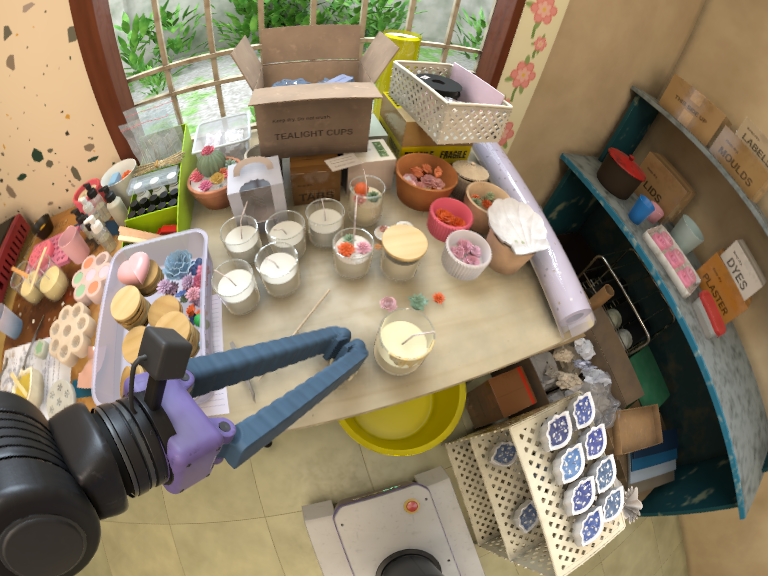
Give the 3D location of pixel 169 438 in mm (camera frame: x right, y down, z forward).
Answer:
(-130, 91, 141)

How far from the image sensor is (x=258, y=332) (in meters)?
0.47

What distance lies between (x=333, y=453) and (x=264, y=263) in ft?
2.73

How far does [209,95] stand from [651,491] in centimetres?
458.0

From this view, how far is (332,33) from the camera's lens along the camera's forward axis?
50.6 centimetres

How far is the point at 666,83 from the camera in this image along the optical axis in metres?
0.75

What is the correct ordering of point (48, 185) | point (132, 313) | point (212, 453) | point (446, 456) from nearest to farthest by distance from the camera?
point (212, 453) → point (132, 313) → point (48, 185) → point (446, 456)

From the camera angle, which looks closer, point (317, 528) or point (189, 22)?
point (317, 528)

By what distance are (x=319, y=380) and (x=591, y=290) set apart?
1.34 metres

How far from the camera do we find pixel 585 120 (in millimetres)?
910

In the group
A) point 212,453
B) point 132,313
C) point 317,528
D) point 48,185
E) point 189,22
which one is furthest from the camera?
point 189,22

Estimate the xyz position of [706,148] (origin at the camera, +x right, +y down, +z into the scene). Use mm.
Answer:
(1151, -498, 591)

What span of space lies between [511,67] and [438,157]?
0.41 metres

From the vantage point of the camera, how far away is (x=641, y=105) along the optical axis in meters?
0.81

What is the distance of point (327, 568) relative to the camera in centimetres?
68.6

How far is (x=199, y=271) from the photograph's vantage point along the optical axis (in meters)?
0.49

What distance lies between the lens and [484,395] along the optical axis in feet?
3.31

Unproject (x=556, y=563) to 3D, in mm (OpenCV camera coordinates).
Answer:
(396, 632, 432)

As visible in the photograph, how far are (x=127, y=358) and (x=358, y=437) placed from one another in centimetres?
71.1

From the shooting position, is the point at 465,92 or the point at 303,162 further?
the point at 465,92

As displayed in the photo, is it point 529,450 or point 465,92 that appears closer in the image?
point 529,450

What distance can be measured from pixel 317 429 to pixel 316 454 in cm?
9.6

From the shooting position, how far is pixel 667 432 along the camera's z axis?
93.3 cm
